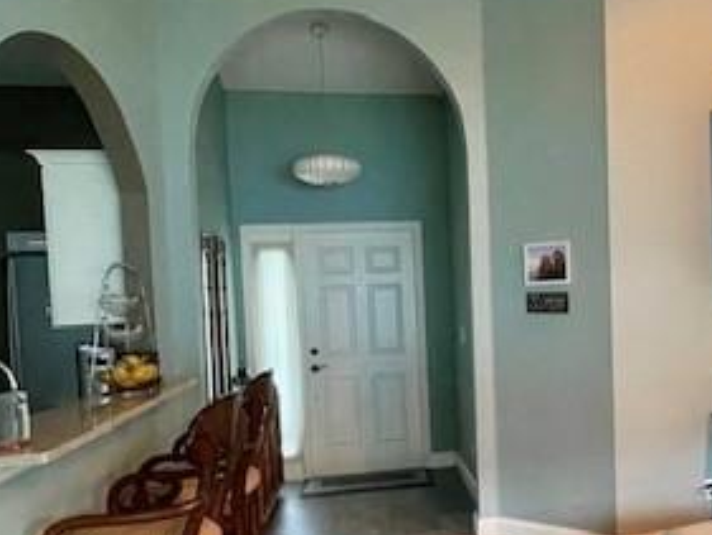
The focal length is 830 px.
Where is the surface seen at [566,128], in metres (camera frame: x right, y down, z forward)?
(1.06, -0.70, 4.10)

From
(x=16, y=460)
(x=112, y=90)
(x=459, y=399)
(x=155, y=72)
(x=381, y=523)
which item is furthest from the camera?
(x=459, y=399)

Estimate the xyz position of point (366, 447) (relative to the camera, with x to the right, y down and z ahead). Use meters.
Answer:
(0.11, 1.50, 6.89)

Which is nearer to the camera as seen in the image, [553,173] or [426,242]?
[553,173]

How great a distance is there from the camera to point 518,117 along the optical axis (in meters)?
4.30

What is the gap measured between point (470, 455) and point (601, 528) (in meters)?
1.79

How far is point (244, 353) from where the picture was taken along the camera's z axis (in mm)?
6836

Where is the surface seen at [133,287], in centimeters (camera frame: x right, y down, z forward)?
(-95, 10, 390)

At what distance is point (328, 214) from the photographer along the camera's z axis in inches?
273

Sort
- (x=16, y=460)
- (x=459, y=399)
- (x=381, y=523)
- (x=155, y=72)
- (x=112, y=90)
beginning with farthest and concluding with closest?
(x=459, y=399) > (x=381, y=523) > (x=155, y=72) > (x=112, y=90) > (x=16, y=460)

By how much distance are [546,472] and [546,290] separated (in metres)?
0.97

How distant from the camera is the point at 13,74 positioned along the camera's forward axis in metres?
5.85

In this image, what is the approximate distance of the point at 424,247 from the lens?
6.94 m

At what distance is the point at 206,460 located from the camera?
273 centimetres

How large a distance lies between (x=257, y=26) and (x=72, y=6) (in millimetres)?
1261

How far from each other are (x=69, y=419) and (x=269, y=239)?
419 cm

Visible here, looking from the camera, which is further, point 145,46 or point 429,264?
point 429,264

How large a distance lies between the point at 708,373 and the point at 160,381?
2594 millimetres

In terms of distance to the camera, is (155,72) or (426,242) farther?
(426,242)

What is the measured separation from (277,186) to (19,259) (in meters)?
2.83

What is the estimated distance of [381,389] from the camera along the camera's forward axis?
693 centimetres

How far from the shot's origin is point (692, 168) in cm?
396

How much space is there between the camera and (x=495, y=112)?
439 cm
